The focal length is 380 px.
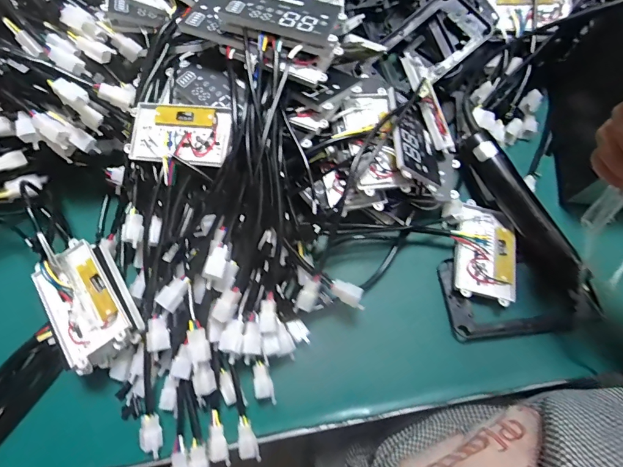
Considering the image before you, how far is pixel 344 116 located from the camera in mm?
402

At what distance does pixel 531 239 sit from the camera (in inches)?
16.40

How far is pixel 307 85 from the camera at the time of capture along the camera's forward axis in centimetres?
37.8

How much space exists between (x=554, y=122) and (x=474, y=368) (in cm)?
33.8

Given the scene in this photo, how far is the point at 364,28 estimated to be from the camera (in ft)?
1.70

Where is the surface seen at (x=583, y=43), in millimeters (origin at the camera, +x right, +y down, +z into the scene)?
(327, -228, 459)

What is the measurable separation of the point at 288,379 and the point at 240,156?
231 mm

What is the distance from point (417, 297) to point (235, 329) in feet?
0.67

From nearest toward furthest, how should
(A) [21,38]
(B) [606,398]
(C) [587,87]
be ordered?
(B) [606,398], (A) [21,38], (C) [587,87]

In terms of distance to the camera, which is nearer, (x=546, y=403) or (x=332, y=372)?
(x=546, y=403)

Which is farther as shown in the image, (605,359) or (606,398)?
(605,359)

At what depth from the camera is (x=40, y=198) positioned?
0.42 meters

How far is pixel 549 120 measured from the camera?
0.51 m

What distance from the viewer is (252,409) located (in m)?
0.38

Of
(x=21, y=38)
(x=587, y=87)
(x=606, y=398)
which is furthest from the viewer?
(x=587, y=87)

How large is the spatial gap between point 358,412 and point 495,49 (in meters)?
0.48

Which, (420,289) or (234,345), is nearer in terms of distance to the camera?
(234,345)

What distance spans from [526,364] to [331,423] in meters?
0.22

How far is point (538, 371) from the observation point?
1.328 feet

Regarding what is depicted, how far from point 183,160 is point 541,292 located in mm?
398

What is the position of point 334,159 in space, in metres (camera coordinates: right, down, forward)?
(0.024, -0.079, 0.407)

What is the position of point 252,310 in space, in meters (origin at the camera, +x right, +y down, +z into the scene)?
(-0.058, 0.077, 0.378)

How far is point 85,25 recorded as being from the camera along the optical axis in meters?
0.39
